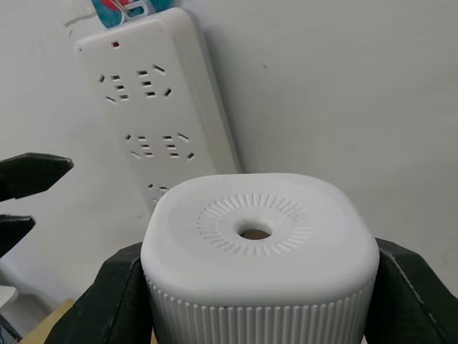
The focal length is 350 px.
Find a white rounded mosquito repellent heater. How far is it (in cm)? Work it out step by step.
Pixel: (260, 264)
Endpoints: (151, 293), (371, 293)
Apparent size = 371 − 151 = 220 px
Actual size ≈ 4.7 cm
Depth = focal length × actual size / apparent size = 350 × 4.7 / 220 = 7.5 cm
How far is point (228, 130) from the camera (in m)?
0.216
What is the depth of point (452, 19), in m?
0.140
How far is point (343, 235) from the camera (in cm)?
8.0
